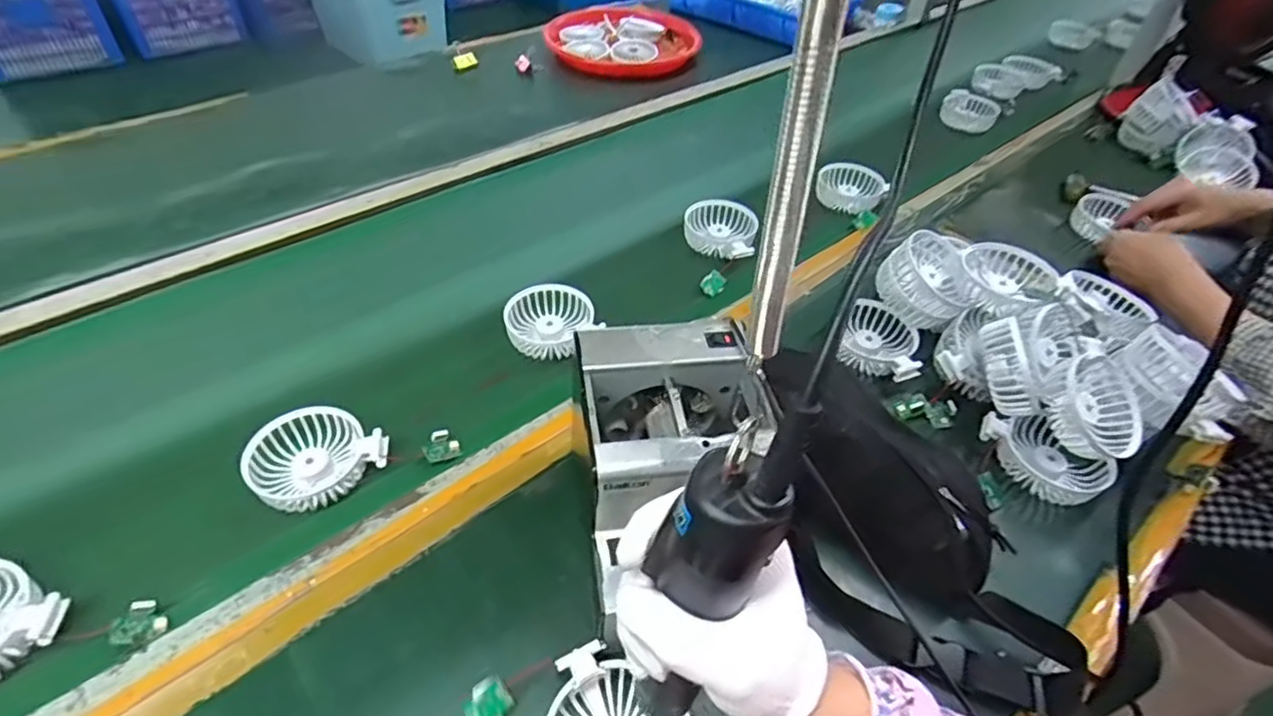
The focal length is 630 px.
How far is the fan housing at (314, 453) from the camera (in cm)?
52.4
